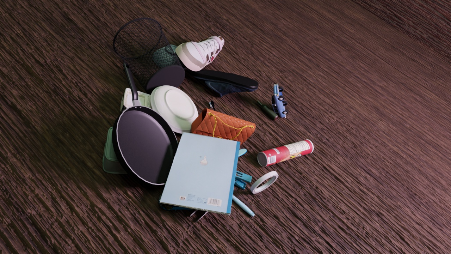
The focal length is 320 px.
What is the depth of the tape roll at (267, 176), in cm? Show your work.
Edge pixels: (251, 192), (277, 172)
Physical span across the view ~ 9.5 cm
Span in the image = sqrt((277 - 251)**2 + (192 - 172)**2) = 33 px
Distance from the camera = focal length * physical span / span in the image = 320 * 9.5 / 33 = 92.1 cm
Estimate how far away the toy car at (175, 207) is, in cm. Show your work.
Edge pixels: (159, 197), (192, 209)
Physical span across the view ~ 9.4 cm
Span in the image = sqrt((192 - 159)**2 + (209 - 197)**2) = 35 px
Distance from the camera = focal length * physical span / span in the image = 320 * 9.4 / 35 = 85.9 cm
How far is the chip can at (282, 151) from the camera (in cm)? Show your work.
Edge pixels: (257, 160), (313, 145)
Physical span across the view ~ 19.7 cm
Span in the image = sqrt((313 - 257)**2 + (160 - 145)**2) = 58 px
Distance from the camera = focal length * physical span / span in the image = 320 * 19.7 / 58 = 108.7 cm
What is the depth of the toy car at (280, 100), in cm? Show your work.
Edge pixels: (278, 83), (279, 116)
Physical span across the view ~ 12.4 cm
Span in the image = sqrt((279 - 278)**2 + (116 - 83)**2) = 33 px
Distance from the camera = focal length * physical span / span in the image = 320 * 12.4 / 33 = 120.2 cm
